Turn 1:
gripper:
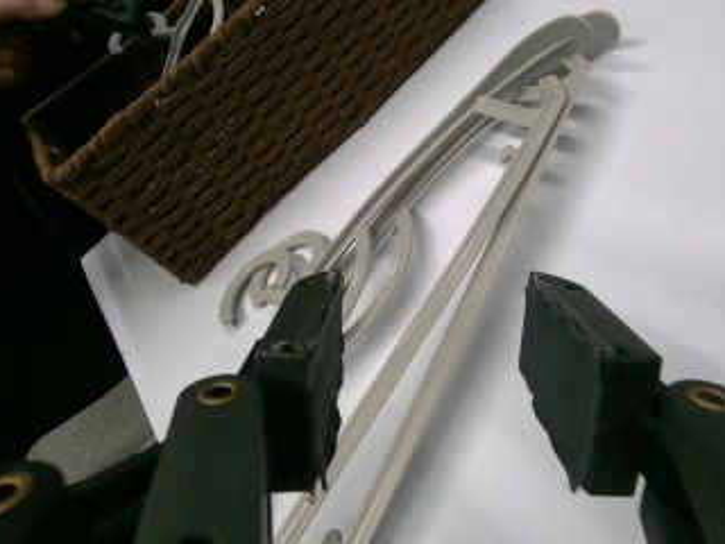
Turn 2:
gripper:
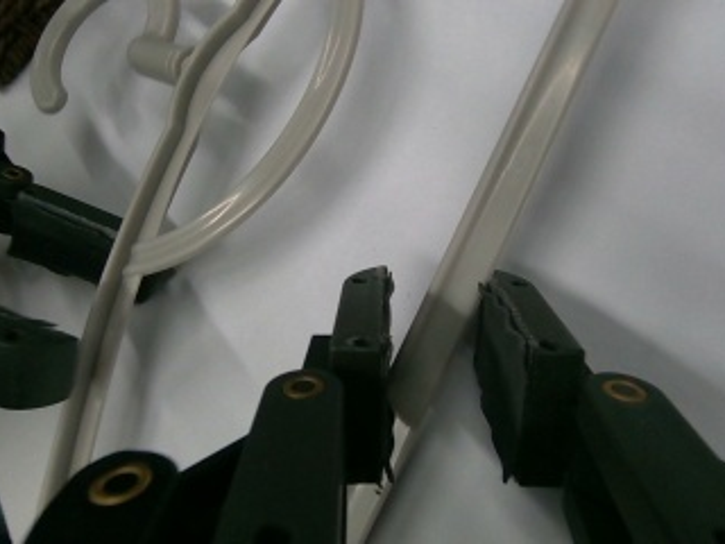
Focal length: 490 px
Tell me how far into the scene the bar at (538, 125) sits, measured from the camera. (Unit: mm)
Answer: 94 millimetres
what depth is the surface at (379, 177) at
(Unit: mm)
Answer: 135 millimetres
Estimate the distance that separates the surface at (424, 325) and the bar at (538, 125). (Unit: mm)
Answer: 45 millimetres
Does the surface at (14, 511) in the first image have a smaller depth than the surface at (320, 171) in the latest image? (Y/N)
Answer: Y
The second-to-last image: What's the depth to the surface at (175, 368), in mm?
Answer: 346 millimetres
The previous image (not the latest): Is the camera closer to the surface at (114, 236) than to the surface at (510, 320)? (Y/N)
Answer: N
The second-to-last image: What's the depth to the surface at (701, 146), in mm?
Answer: 229 millimetres
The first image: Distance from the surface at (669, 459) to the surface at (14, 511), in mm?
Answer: 78 millimetres
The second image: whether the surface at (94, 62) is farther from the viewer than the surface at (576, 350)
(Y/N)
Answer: Y
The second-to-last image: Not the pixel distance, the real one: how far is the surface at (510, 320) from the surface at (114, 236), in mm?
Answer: 453 millimetres
